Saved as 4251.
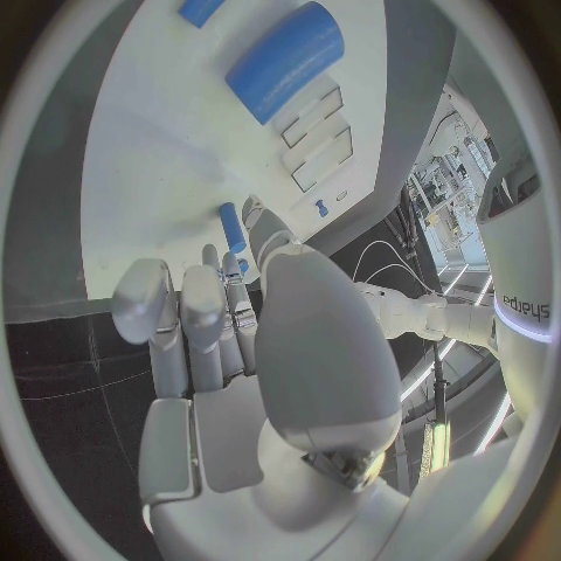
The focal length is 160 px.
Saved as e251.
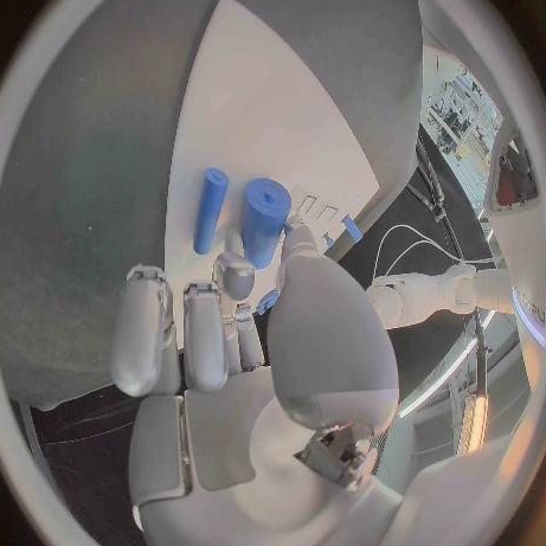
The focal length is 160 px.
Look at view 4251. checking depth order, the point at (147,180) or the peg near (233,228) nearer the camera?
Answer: the point at (147,180)
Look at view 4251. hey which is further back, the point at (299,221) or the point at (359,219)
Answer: the point at (359,219)
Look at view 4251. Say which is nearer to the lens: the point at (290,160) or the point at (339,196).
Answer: the point at (290,160)
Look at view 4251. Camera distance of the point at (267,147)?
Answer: ~4.7 inches
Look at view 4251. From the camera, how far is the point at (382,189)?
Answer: ~12.3 inches
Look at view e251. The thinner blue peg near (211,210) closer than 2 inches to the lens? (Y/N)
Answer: N
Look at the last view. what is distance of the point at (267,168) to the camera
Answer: ~4.1 inches
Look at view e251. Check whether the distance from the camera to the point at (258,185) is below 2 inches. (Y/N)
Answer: N
